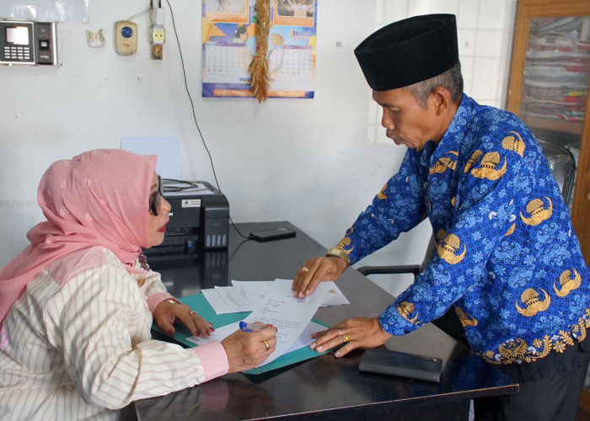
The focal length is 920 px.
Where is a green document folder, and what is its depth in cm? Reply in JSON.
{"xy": [229, 319], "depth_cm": 212.5}
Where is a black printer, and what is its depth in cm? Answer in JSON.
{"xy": [194, 218], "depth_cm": 276.3}
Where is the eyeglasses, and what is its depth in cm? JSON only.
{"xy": [157, 199], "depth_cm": 204.2}
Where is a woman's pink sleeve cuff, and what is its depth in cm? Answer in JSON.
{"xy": [212, 359], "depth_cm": 185.3}
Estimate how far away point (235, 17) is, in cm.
302.3
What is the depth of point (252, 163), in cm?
320.8
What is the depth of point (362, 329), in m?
2.010
